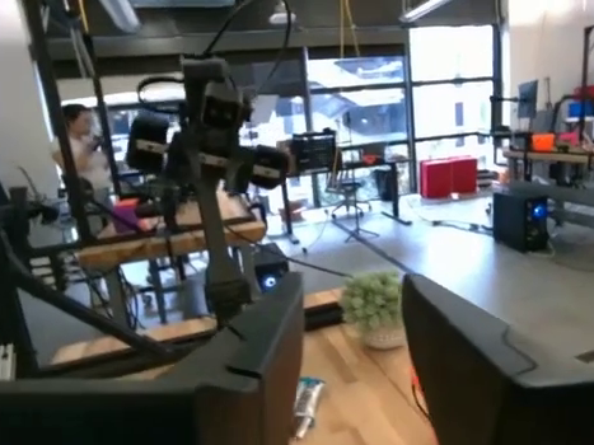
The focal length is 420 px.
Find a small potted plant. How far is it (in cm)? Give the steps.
Pixel: (370, 299)
Edge pixels: (368, 273), (375, 348)
Span in the image = √((375 − 368)² + (348 − 273)²) = 75 px
Real span ≈ 13.8 cm
Distance = focal length × real span / span in the image = 420 × 13.8 / 75 = 77.3 cm
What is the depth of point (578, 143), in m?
3.449
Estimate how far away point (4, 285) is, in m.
0.675
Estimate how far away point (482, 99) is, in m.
5.444
